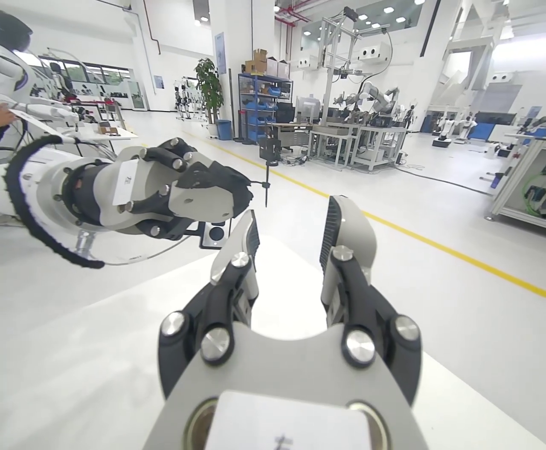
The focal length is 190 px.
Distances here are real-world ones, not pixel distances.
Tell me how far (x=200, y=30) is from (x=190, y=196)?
8077 millimetres

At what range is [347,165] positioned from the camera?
4.00m

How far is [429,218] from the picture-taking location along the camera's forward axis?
2.21 meters

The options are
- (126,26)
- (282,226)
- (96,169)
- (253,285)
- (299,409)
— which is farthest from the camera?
(126,26)

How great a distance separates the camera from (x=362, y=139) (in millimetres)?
3825

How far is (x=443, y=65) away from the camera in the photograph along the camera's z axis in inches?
188.81

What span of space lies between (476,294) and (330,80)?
412.4cm

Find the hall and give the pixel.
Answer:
[384, 141]

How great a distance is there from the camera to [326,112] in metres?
4.11

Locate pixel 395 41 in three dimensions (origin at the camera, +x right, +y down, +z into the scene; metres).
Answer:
(2.816, -4.486, 5.054)

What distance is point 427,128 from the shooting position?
5989 millimetres

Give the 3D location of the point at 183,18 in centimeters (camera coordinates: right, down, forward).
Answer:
(-299.5, -542.4, 536.1)

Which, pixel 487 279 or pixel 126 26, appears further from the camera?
pixel 126 26

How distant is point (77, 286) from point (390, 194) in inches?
128.88

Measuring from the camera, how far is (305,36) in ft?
19.62

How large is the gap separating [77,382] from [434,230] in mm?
2496

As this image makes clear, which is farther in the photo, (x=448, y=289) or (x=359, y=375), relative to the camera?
(x=448, y=289)

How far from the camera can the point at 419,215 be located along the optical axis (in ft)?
7.39
